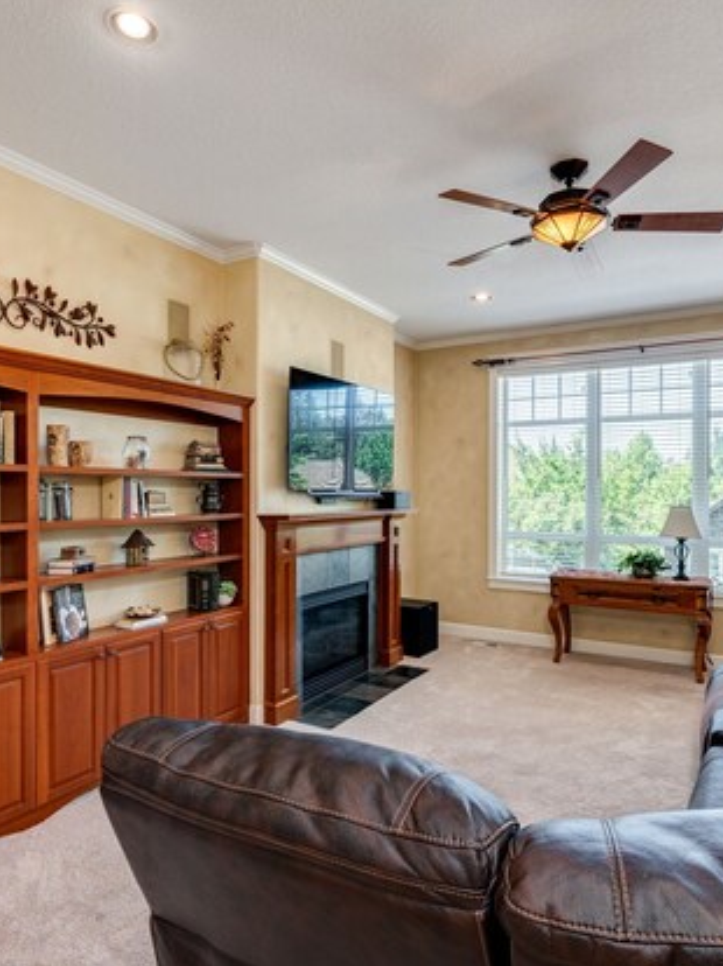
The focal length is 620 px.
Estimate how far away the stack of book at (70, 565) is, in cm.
302.3
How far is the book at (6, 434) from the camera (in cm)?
268.0
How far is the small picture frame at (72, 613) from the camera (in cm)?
297.4
